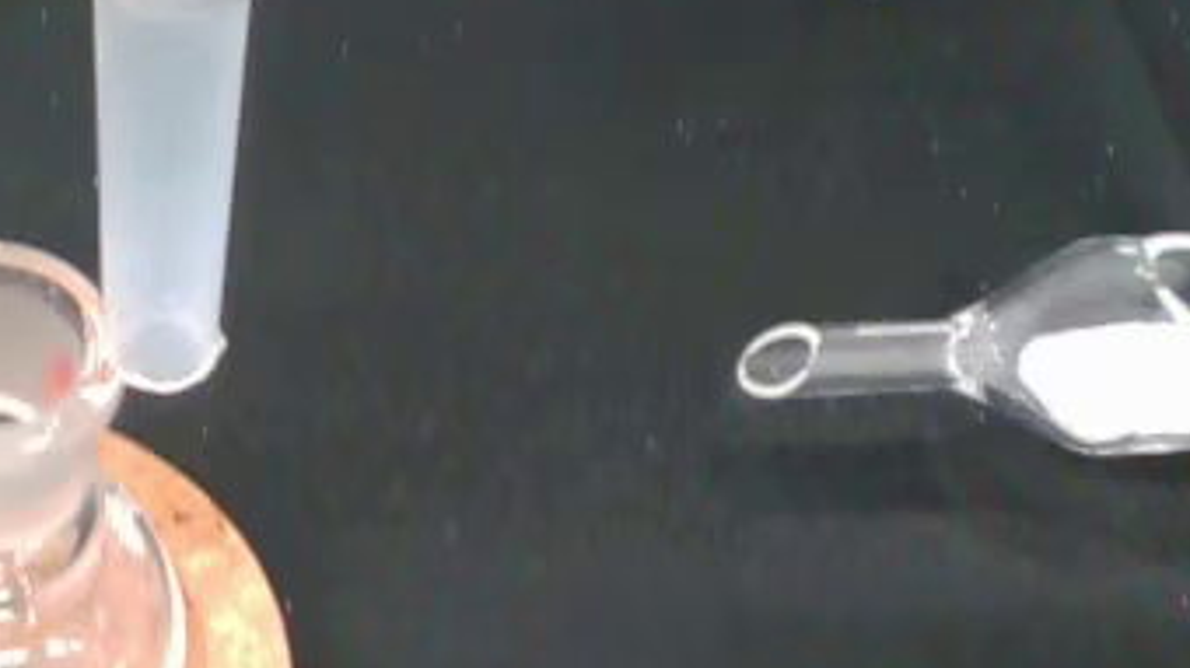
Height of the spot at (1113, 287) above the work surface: 0.8 in
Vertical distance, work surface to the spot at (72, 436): 3.5 in
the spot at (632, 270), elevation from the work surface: 0.0 in
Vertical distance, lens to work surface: 9.9 in
